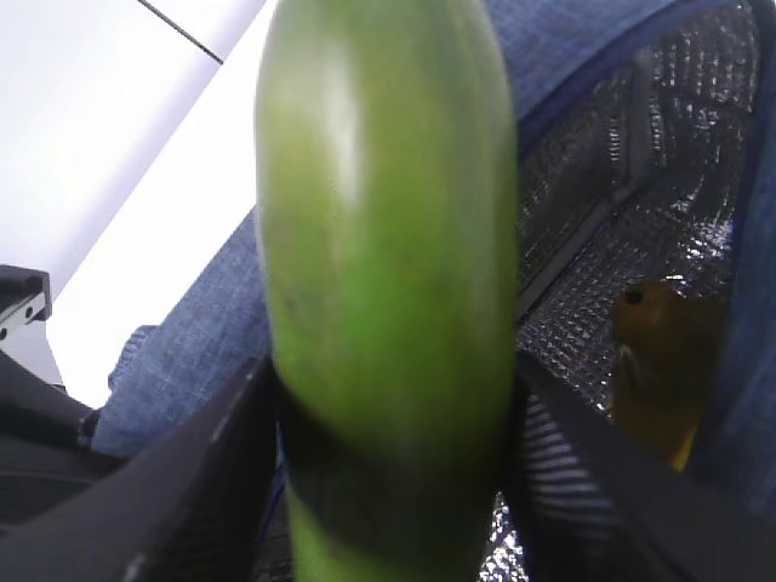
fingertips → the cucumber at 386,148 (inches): 2.3
